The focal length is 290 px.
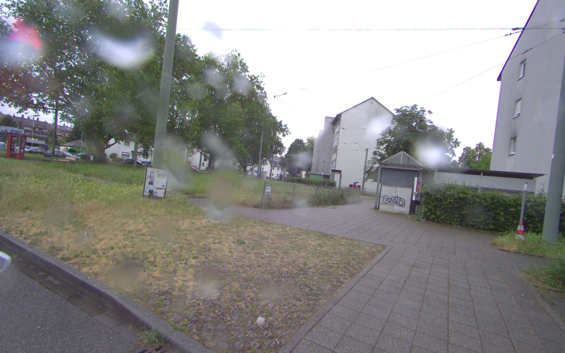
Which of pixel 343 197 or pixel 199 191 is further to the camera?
pixel 343 197

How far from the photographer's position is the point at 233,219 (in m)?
8.45

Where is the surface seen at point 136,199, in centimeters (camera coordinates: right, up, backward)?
(-426, -43, -842)

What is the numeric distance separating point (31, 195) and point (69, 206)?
3.01 ft

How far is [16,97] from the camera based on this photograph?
1138 inches

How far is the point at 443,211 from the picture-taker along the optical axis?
479 inches

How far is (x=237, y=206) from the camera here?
11743 millimetres

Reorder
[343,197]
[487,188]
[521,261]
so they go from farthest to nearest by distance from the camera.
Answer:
[343,197] > [487,188] > [521,261]

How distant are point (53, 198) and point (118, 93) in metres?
20.4

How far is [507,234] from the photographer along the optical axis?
29.5ft

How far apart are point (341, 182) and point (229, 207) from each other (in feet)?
149

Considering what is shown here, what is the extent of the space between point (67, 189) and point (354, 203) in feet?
58.1

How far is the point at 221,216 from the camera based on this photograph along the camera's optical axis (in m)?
8.63

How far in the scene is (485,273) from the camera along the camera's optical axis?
18.4 feet

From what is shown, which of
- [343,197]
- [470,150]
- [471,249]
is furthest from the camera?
[470,150]

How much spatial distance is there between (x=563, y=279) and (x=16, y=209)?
35.4 ft

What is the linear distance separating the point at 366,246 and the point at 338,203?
39.1ft

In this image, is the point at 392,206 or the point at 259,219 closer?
the point at 259,219

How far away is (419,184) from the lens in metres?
13.1

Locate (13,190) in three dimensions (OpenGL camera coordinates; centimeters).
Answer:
(-609, -13, -655)

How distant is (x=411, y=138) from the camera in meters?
37.4

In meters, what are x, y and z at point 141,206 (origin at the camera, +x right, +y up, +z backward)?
(-4.02, -0.59, -8.24)

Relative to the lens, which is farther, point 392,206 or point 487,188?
point 392,206
